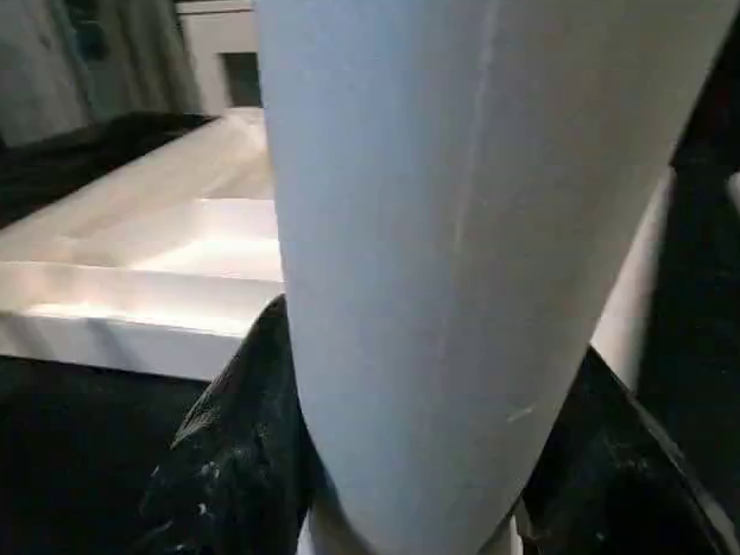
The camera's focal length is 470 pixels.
range to the leg located at (x=468, y=254): 1.9 inches.
camera depth of pixel (x=570, y=109): 1.6 inches.
pixel (x=302, y=180) ↔ the leg located at (x=468, y=254) distance: 0.8 inches.
Distance (pixel (x=570, y=109), pixel (x=491, y=99)): 0.3 inches.
pixel (x=334, y=315) depth value: 2.3 inches.
pixel (x=239, y=382) z distance from camera: 2.9 inches.
